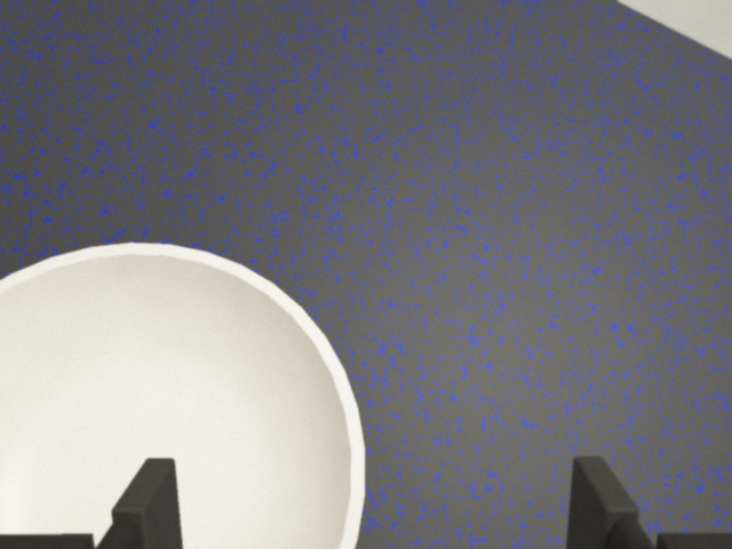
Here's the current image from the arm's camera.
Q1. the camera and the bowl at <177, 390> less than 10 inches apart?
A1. Yes.

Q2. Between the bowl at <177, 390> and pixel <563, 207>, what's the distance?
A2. 5.4 inches.

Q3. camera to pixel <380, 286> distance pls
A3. 7.4 inches.

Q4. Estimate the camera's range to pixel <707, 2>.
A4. 49.8 inches.

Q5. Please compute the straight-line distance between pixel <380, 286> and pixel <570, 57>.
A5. 4.9 inches.

